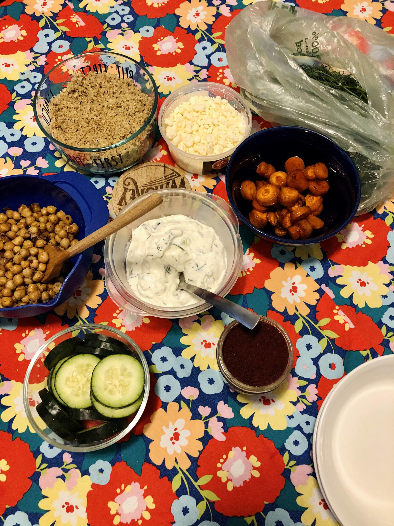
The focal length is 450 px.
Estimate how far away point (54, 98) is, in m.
0.552
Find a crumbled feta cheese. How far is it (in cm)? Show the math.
Location: (205, 126)
Opposite edges: (166, 126), (245, 126)
Size in pixels = 245 - 166 = 79 px
Physical size: about 9.7 cm
Distance from the camera = focal length * physical size / size in pixels = 450 * 9.7 / 79 = 55.3 cm
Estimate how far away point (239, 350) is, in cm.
45.8
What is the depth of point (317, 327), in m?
0.509
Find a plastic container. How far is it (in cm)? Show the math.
Location: (170, 207)
Opposite edges: (108, 292), (231, 209)
Size in pixels = sqrt((231 - 108)^2 + (292 - 209)^2) = 148 px
Physical size: about 16.1 cm
Distance from the camera = focal length * physical size / size in pixels = 450 * 16.1 / 148 = 49.0 cm
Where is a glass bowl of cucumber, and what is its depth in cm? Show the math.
Location: (86, 388)
Opposite edges: (41, 437), (130, 338)
Size in pixels = sqrt((130 - 41)^2 + (437 - 338)^2) = 133 px
Physical size: about 13.0 cm
Distance from the camera = focal length * physical size / size in pixels = 450 * 13.0 / 133 = 44.0 cm
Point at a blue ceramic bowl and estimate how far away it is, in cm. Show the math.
Location: (310, 154)
Opposite edges: (231, 156), (359, 197)
Size in pixels = sqrt((359 - 231)^2 + (197 - 156)^2) = 134 px
Physical size: about 15.5 cm
Distance from the camera = focal length * physical size / size in pixels = 450 * 15.5 / 134 = 52.1 cm
